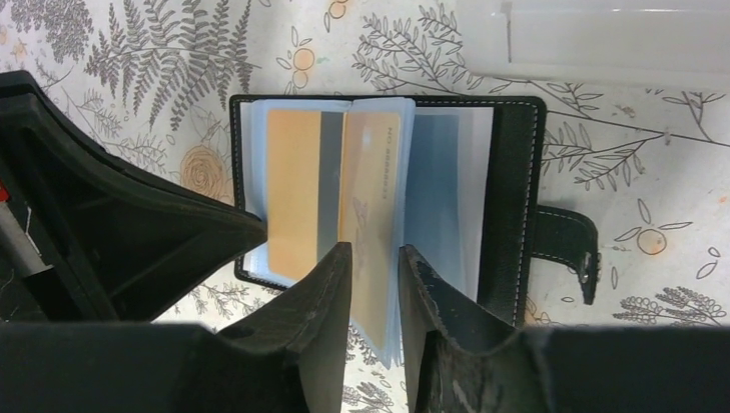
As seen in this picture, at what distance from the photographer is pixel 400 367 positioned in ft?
0.682

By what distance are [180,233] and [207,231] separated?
13mm

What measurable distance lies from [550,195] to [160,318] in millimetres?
256

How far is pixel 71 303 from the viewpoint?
0.535 feet

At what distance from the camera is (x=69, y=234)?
5.96 inches

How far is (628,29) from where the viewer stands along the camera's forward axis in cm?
11.6

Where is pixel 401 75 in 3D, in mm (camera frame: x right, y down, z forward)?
(16, -59, 193)

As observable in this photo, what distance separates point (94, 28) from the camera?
298 mm

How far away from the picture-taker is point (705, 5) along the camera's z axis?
0.343 ft

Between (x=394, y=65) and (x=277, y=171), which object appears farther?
(x=277, y=171)

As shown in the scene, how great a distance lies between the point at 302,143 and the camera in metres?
0.205

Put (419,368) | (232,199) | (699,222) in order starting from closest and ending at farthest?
(419,368) → (699,222) → (232,199)

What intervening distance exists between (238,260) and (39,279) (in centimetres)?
10.7

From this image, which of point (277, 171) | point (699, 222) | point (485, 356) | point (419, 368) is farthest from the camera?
point (277, 171)

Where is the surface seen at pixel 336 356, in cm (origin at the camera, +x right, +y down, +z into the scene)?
(-0.7, 3.7, 10.6)

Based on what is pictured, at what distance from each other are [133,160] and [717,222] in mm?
313

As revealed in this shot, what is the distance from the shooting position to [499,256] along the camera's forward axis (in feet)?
0.579

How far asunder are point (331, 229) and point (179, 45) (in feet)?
0.504

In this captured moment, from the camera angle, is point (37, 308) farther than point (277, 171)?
No

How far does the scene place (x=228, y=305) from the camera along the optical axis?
0.260m

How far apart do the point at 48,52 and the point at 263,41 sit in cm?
21.1

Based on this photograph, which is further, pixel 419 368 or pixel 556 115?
pixel 556 115

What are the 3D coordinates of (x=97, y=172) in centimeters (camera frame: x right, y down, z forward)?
(-9.4, -1.2, 15.3)
